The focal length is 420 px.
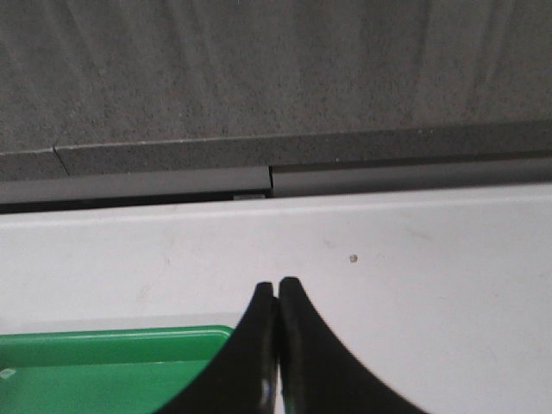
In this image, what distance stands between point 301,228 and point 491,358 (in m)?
0.22

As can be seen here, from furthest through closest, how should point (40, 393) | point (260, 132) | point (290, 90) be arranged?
point (290, 90) → point (260, 132) → point (40, 393)

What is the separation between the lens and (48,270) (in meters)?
0.47

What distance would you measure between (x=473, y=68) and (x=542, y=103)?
0.301 ft

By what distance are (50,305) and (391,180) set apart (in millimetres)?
396

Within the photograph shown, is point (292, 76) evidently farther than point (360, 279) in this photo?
Yes

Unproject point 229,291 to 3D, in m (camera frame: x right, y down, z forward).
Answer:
(-0.044, 0.095, 0.430)

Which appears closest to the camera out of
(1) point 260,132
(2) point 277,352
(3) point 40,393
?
(2) point 277,352

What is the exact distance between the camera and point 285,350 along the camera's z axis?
0.288 ft

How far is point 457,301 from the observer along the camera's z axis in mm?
404

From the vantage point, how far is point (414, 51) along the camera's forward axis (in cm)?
54.7

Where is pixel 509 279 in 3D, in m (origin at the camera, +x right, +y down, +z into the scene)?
(0.229, 0.080, 0.416)

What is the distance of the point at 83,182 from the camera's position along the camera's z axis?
20.36 inches

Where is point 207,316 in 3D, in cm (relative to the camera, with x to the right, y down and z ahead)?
(-6.3, 11.5, 41.0)

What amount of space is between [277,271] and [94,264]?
203mm

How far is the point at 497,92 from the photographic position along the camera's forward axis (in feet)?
1.53

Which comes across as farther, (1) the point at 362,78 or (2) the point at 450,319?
(1) the point at 362,78

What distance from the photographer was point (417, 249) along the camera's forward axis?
0.45m

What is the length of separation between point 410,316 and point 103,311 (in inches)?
11.74

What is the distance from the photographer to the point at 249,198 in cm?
52.6

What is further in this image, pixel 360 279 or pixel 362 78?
pixel 362 78

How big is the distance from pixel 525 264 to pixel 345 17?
418 mm

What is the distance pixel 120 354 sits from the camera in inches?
14.95
